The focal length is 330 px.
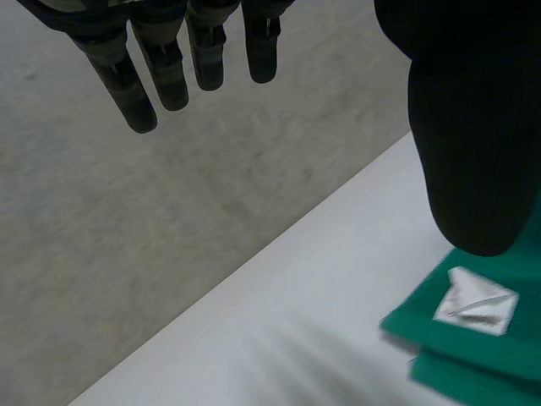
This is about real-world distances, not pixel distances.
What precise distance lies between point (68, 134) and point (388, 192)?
0.56 m

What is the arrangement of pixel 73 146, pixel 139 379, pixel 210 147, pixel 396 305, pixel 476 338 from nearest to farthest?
pixel 476 338
pixel 396 305
pixel 139 379
pixel 73 146
pixel 210 147

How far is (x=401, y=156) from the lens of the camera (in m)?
0.70

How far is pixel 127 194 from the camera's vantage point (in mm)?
608

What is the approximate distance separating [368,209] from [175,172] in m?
0.36

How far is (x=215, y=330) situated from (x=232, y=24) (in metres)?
0.60

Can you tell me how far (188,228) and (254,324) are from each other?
286 mm

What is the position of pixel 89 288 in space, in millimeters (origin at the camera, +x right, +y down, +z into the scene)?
(-321, 145, 581)

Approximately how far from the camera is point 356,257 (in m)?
0.42

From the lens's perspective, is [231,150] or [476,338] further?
[231,150]

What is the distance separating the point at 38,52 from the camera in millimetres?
562

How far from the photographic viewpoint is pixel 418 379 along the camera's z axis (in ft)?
0.72

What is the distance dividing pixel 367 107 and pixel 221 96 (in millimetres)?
366

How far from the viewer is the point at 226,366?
37.2 centimetres

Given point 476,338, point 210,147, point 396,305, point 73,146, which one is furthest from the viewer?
point 210,147

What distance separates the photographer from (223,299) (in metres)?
0.57

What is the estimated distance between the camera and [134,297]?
608 mm

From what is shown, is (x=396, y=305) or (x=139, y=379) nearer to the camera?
(x=396, y=305)

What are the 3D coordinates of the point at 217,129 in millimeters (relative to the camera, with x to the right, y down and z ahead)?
(-109, -155, 675)

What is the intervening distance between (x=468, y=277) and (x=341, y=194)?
0.46m

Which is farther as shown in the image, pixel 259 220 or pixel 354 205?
pixel 259 220

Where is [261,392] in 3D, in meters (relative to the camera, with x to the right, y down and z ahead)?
(-0.009, 0.171, 0.301)

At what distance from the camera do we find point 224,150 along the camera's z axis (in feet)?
2.23
